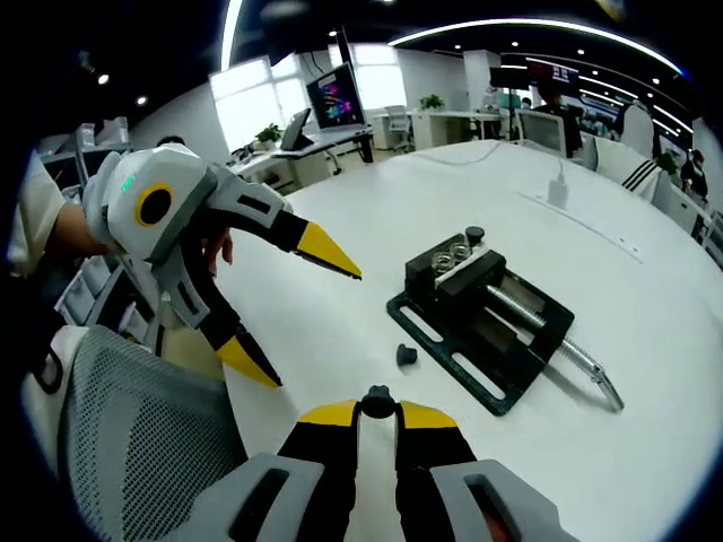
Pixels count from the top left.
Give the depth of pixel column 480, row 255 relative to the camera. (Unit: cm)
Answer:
20.5 cm
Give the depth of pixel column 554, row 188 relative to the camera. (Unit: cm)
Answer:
33.5 cm
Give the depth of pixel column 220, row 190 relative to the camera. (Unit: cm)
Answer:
13.6 cm
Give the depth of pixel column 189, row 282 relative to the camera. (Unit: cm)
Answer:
12.7 cm
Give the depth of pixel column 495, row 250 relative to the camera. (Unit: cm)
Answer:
27.5 cm
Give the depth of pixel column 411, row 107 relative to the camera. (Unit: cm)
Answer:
378.8 cm
